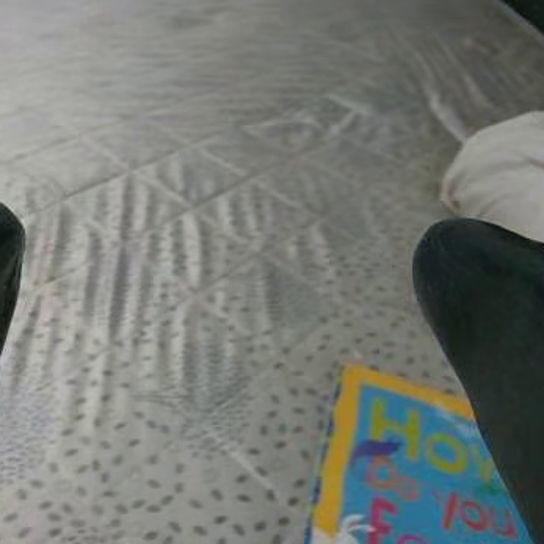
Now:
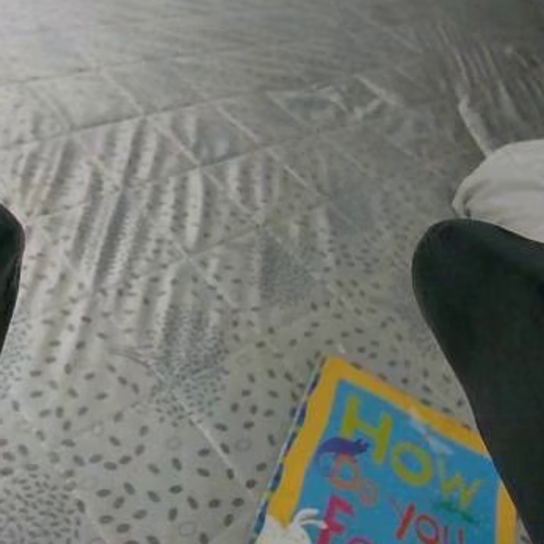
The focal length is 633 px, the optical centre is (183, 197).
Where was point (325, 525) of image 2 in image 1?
[372, 528]
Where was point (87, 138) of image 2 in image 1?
[79, 202]
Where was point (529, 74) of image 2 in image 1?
[491, 61]
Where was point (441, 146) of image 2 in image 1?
[419, 145]
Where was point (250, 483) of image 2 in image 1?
[291, 501]
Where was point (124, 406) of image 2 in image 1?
[157, 449]
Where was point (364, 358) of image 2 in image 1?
[381, 360]
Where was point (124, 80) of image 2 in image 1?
[106, 142]
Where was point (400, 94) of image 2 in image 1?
[371, 104]
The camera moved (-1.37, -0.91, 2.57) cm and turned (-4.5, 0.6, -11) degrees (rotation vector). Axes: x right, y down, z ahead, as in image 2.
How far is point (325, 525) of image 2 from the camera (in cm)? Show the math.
Match in image 1: (372, 528)
Lens distortion: small
Corrected for the turn = (372, 528) rotated by (4.5, -0.6, 11) degrees = (299, 494)
Shift in y = 494 - 525 = -31 px
Pixels from centre = 494 - 197 = 297 px
Depth = (focal length * move down - pixels from centre * move ahead) / shift = (633 * (-0.91) - 297 * 2.57) / (-31) = (-576.03 - 763.29) / (-31) = -1339.32 / (-31) = 43.2 cm
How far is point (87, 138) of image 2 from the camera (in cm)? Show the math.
Match in image 1: (79, 202)
Lens distortion: small
Corrected for the turn = (79, 202) rotated by (4.5, -0.6, 11) degrees = (78, 132)
Shift in x = 78 - 87 = -9 px, too small to triangulate
Estimated depth ≈ 68.2 cm
